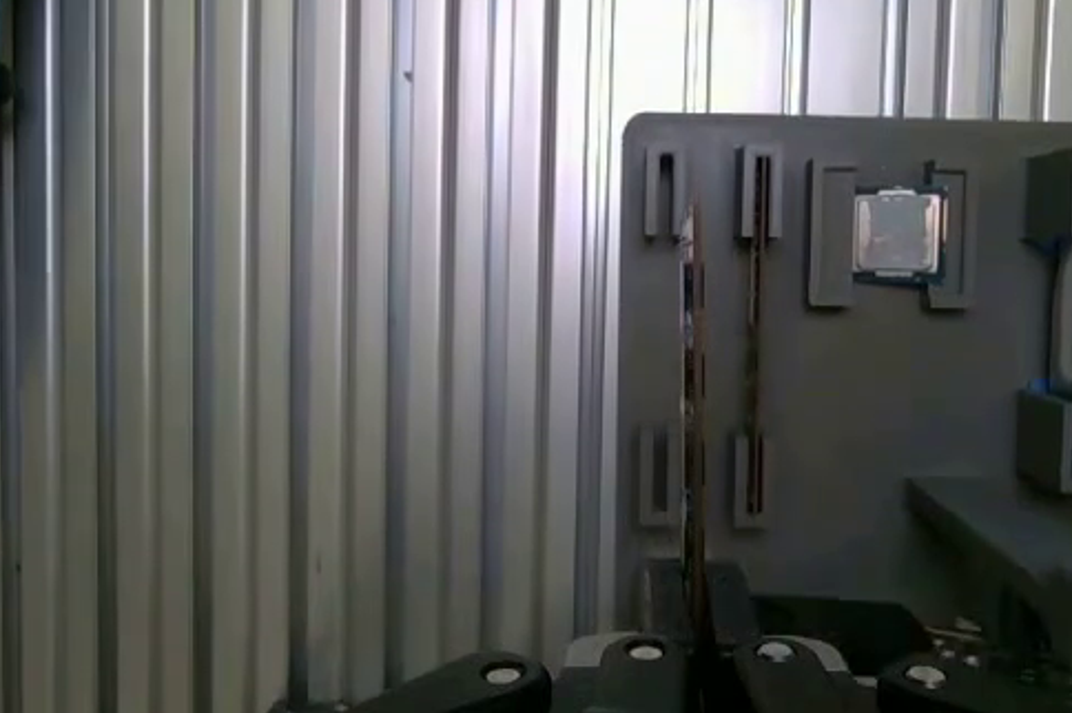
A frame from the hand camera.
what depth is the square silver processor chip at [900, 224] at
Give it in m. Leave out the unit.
0.33
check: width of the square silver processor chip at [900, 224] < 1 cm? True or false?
False.
